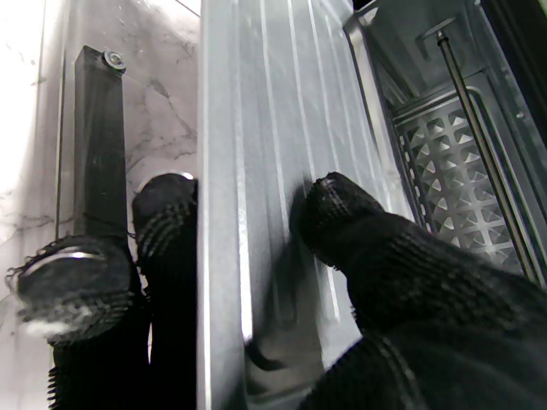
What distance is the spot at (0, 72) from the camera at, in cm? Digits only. 13.6
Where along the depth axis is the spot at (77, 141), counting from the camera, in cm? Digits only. 13.9
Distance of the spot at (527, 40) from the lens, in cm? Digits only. 15.1
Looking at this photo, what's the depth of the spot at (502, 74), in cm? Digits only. 17.7
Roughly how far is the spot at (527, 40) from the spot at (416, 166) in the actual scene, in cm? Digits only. 20.9
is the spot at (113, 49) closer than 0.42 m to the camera yes
